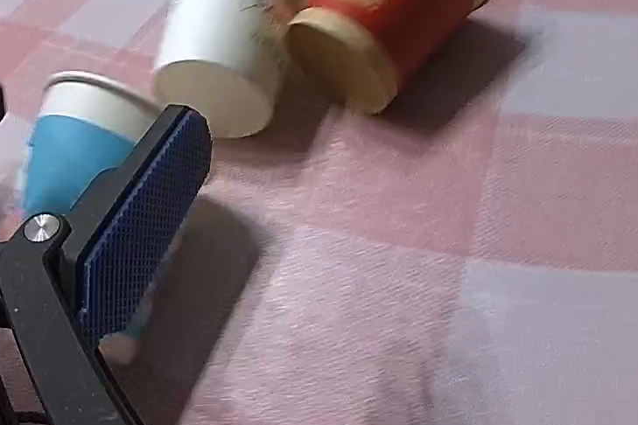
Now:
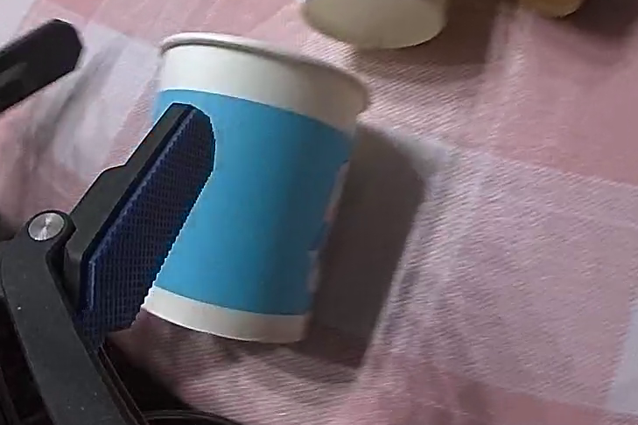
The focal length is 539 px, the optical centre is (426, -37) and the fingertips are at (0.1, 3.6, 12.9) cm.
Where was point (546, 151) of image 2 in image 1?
[360, 225]
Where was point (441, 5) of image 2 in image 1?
[270, 95]
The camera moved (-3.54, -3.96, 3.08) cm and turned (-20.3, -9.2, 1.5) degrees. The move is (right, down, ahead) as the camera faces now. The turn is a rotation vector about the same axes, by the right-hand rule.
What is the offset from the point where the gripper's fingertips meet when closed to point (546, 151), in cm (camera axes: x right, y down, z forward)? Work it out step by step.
Match in image 1: (360, 225)
Lens distortion: too large to triangulate
Estimated depth ≈ 18.4 cm
Right of the camera ≈ 4.4 cm
Down from the camera ≈ 6.8 cm
From the fingertips = (right, down, depth) - fingertips = (4.4, 6.8, 18.4) - (0.1, 3.6, 12.9) = (4.3, 3.2, 5.5) cm
Between the fingers? no
